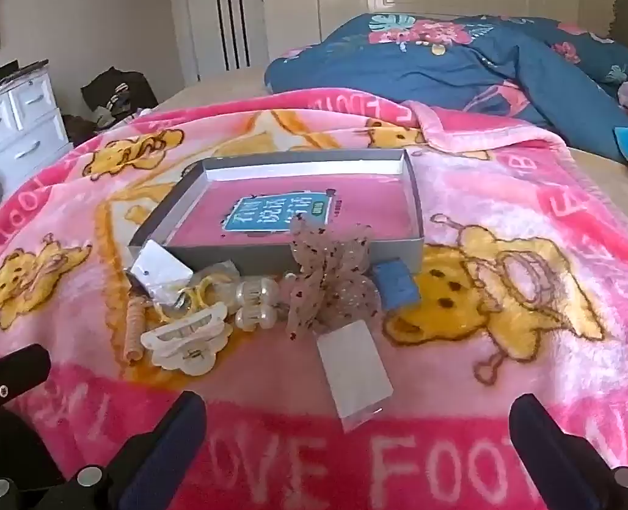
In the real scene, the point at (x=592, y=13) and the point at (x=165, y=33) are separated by 3.484m, point to point.
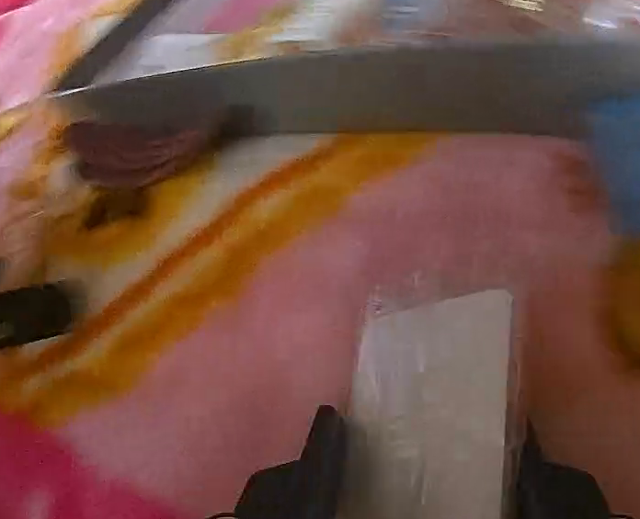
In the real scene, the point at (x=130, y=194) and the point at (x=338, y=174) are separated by 0.097m, point to point.
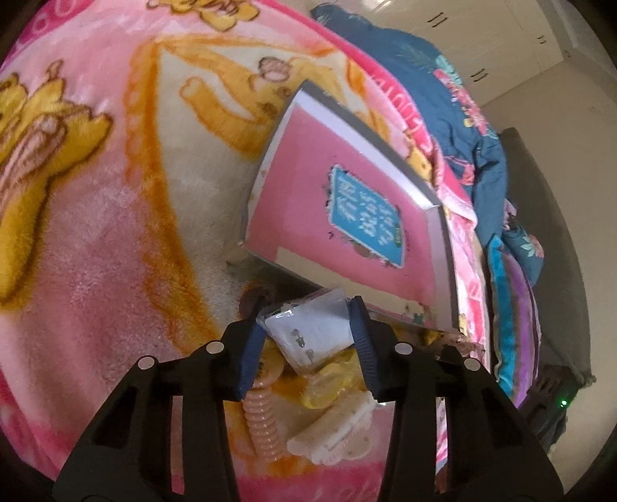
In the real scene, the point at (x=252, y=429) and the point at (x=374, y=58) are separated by 0.653m, point to point.
